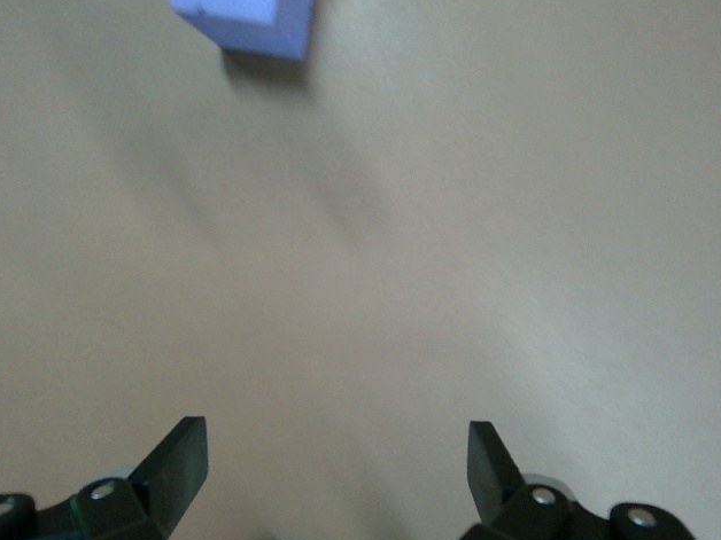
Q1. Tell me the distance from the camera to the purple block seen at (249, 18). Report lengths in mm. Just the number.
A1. 236

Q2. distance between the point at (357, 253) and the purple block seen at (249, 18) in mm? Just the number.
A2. 154

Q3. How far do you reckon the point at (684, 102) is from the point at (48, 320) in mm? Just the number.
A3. 473

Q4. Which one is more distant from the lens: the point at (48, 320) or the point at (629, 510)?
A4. point at (48, 320)

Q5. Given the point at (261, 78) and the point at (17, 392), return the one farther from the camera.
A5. point at (17, 392)

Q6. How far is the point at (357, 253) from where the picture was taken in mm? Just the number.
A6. 311

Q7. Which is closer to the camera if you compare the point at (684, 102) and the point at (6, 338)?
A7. point at (684, 102)

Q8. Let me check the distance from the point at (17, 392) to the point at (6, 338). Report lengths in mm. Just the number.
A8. 46

